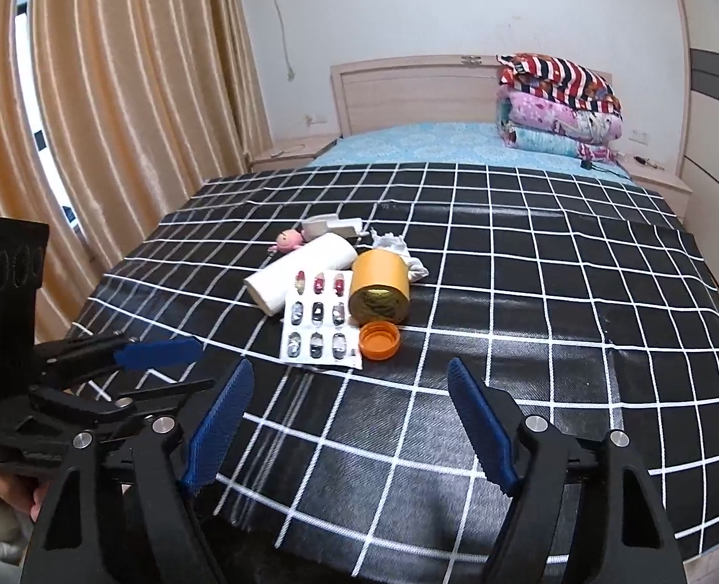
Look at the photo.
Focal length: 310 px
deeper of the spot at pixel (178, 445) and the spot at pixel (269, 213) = the spot at pixel (269, 213)
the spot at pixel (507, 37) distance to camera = 46in
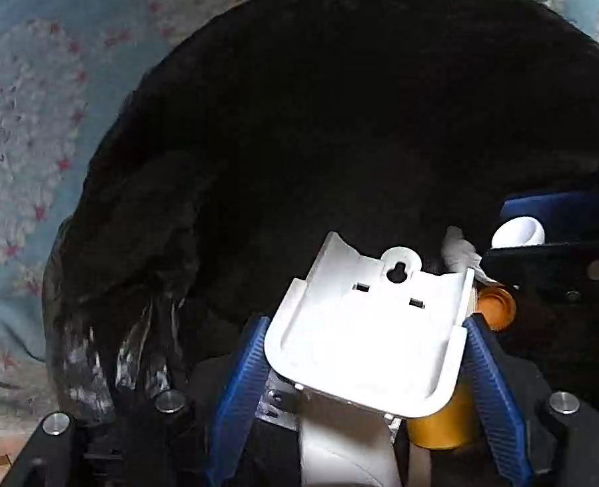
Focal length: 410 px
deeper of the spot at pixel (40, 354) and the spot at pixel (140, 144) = the spot at pixel (40, 354)
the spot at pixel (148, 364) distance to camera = 4in
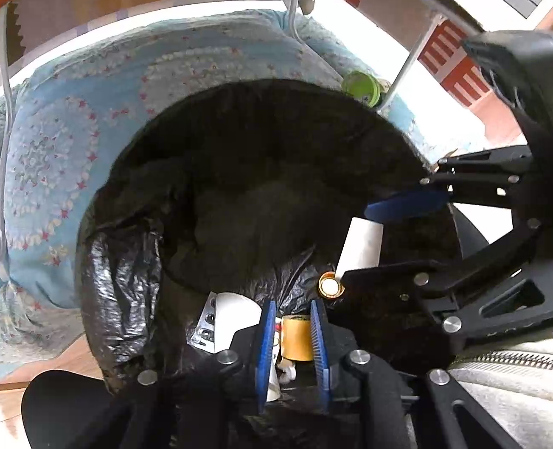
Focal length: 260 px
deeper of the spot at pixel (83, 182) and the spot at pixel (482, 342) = the spot at pixel (83, 182)
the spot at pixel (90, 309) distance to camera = 3in
